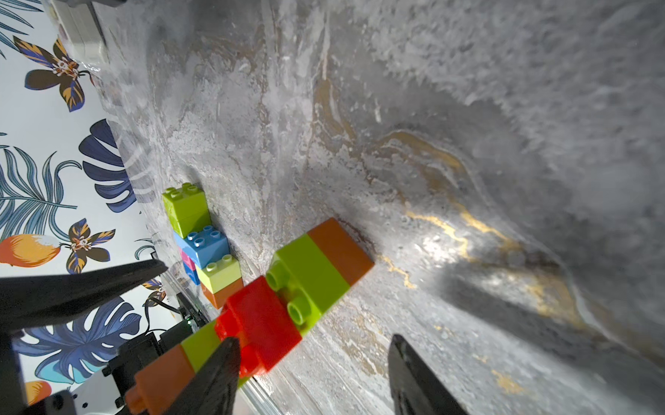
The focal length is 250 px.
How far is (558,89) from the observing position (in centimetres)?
6.4

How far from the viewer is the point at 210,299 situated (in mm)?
246

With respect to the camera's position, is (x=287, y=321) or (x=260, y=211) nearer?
(x=287, y=321)

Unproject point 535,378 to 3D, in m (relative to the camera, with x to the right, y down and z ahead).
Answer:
(0.069, 0.055, 0.091)

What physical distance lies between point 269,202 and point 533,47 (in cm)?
14.3

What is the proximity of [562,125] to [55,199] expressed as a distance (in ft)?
2.557

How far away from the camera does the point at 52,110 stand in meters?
0.471

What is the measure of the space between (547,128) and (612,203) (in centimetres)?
2.2

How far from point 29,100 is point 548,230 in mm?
772

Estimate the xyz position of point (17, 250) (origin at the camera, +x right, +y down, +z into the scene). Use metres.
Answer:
(-0.649, 0.083, 0.474)

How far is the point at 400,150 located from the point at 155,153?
0.348 metres

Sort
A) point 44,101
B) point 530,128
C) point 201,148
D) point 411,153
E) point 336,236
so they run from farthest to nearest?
point 44,101, point 201,148, point 336,236, point 411,153, point 530,128

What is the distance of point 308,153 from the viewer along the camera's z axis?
0.129 meters

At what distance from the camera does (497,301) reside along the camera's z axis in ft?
0.298

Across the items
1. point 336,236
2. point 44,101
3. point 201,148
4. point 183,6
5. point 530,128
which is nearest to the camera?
point 530,128

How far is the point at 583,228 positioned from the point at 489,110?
3.7cm

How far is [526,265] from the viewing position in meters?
0.081

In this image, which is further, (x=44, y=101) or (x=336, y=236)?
(x=44, y=101)

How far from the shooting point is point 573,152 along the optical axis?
66mm

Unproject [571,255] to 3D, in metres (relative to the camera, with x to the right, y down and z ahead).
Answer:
(0.065, 0.012, 0.074)

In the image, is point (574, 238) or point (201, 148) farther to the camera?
point (201, 148)

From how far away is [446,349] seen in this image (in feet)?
0.367

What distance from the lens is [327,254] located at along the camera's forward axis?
0.115 metres
